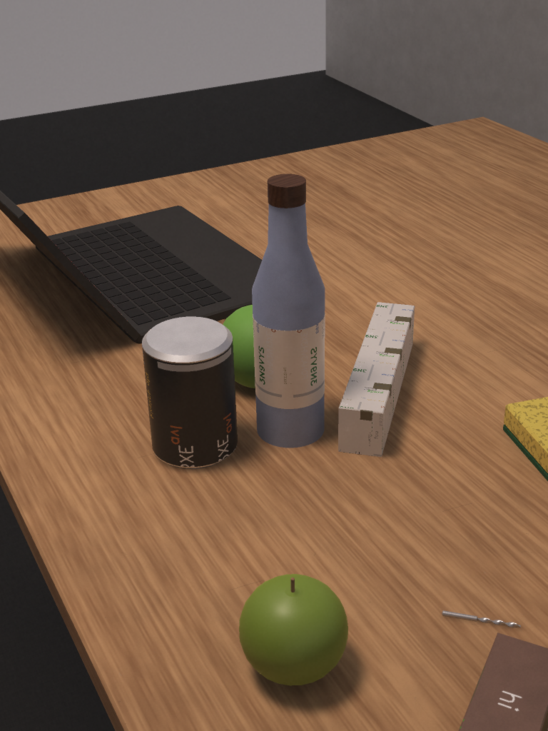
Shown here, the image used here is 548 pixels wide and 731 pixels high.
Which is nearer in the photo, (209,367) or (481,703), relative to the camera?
(481,703)

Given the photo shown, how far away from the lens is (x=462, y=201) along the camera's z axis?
4.464 ft

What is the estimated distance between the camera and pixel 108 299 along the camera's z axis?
3.610 ft

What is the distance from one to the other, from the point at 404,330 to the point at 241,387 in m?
0.164

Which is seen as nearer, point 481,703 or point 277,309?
point 481,703

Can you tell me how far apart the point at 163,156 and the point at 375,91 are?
51.12 inches

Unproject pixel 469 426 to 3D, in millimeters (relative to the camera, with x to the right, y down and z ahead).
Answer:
(173, 54, 893)

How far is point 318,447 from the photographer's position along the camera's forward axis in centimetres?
87.1

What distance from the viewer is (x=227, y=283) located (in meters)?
1.128

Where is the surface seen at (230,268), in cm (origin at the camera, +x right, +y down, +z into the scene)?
(-5.1, -11.3, 116.4)

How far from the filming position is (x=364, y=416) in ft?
2.752

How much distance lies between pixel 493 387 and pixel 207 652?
413 millimetres

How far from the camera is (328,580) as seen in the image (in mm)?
726

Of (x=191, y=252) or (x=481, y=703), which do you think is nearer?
(x=481, y=703)

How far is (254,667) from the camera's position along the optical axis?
2.067 ft

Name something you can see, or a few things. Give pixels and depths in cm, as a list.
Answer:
- bottle [288,324]: 81.0 cm

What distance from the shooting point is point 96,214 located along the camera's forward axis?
134.9 cm

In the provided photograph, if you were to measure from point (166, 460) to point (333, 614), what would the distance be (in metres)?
0.268
